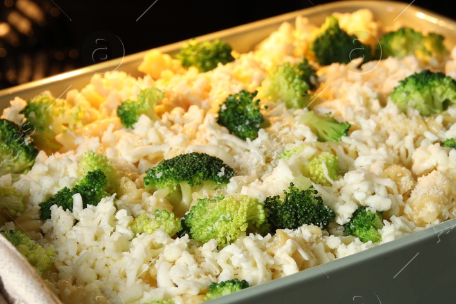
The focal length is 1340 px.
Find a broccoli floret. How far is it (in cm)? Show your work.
Pixel: (188, 177)
Opposite edges: (143, 184), (234, 169)
Apparent size = sqrt((234 - 143)^2 + (184 - 169)^2) = 92 px
Actual size: about 4.9 cm
Distance from the camera = focal length * actual size / apparent size = 1340 * 4.9 / 92 = 71.4 cm
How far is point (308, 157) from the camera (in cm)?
73.8
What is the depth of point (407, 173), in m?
0.736
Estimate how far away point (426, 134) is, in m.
0.769
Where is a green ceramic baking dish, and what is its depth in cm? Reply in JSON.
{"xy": [363, 283], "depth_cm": 66.3}
